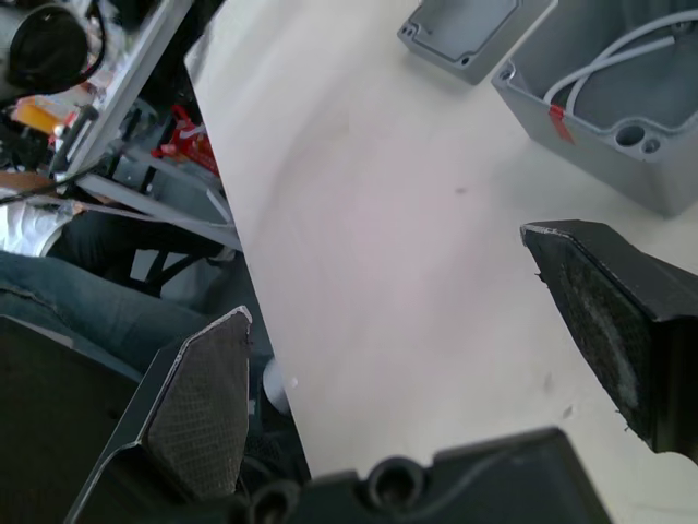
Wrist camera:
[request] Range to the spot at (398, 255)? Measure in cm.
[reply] roughly 21.5 centimeters
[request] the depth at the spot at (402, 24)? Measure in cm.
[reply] roughly 29.6 centimeters
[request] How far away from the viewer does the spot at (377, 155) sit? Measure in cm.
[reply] roughly 25.5 centimeters
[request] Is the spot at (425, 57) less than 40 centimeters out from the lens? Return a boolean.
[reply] true
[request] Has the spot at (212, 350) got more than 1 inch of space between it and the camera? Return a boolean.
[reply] true
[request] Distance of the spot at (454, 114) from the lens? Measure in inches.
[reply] roughly 9.3 inches
